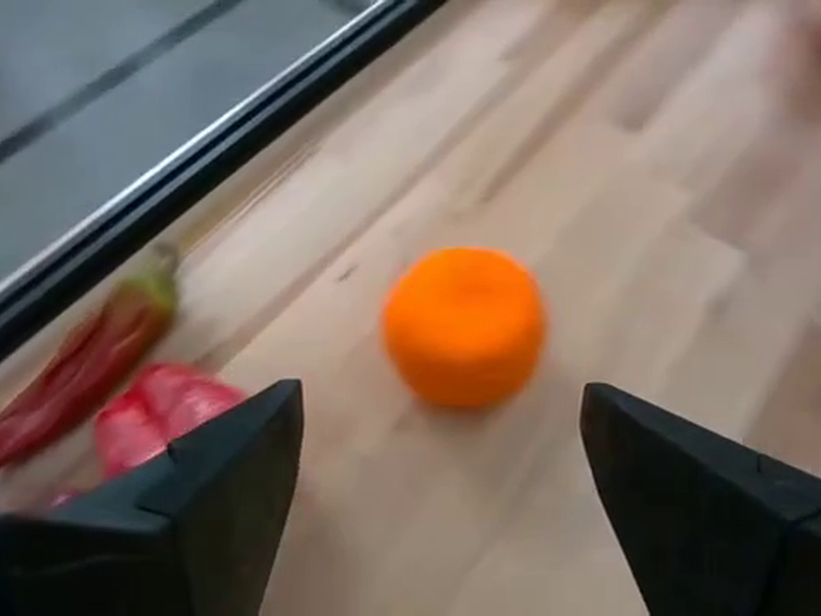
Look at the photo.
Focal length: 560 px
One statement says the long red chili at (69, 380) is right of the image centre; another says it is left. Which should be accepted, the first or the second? The second
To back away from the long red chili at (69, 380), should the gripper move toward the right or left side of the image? Right
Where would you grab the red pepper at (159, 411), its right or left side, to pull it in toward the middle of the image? Right
